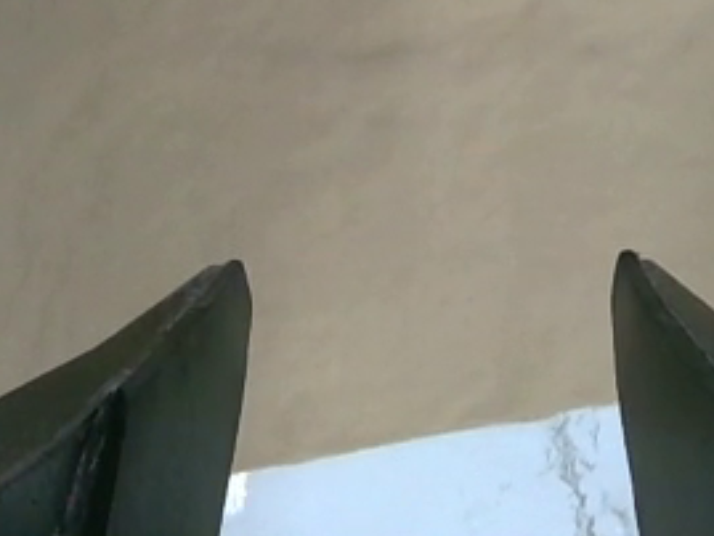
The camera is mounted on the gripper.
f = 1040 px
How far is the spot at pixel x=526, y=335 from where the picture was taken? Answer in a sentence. The spot at pixel x=526, y=335 is at a depth of 34.7 centimeters.
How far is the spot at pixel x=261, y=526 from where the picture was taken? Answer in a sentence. The spot at pixel x=261, y=526 is at a depth of 32.8 centimeters.
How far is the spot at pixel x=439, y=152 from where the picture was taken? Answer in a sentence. The spot at pixel x=439, y=152 is at a depth of 31.4 centimeters.
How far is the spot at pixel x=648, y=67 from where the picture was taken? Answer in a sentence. The spot at pixel x=648, y=67 is at a depth of 33.6 centimeters.
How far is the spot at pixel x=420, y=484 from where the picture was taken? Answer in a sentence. The spot at pixel x=420, y=484 is at a depth of 34.7 centimeters.
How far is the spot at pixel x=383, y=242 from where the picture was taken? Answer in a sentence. The spot at pixel x=383, y=242 is at a depth of 31.6 centimeters.
